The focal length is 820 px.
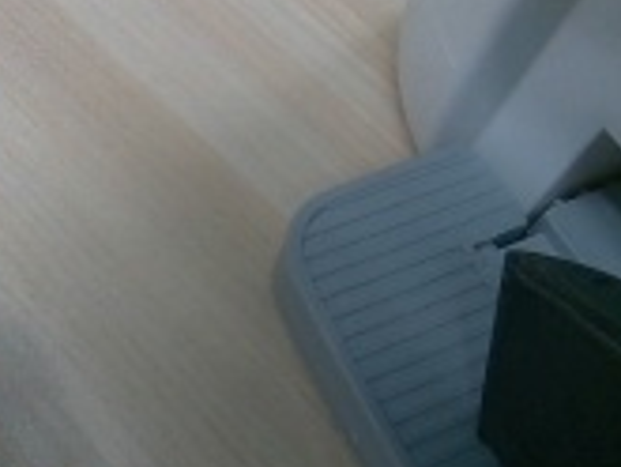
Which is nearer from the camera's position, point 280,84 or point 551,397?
point 551,397

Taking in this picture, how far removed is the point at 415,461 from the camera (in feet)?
0.369

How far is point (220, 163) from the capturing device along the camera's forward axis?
0.140 metres

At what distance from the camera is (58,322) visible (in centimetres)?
11.6

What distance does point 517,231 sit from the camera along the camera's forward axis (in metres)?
0.137

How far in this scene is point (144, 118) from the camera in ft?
0.459

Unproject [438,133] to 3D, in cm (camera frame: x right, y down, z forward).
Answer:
(2.0, -1.6, 14.3)

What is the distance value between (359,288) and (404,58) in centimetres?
5.0

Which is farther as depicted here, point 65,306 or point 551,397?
point 65,306

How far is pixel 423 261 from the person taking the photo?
12.9 cm

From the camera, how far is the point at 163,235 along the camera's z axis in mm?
129

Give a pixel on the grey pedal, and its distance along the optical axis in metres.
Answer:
(415,363), 0.120 metres

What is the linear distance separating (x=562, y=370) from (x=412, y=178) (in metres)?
0.055

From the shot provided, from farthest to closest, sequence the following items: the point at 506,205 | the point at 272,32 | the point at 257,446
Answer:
1. the point at 272,32
2. the point at 506,205
3. the point at 257,446

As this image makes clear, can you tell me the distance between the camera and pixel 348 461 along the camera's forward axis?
0.119 metres

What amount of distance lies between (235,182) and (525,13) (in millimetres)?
50

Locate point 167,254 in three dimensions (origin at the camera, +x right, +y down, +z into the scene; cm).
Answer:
(-2.3, 0.3, 12.7)

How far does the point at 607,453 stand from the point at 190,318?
6.2 cm
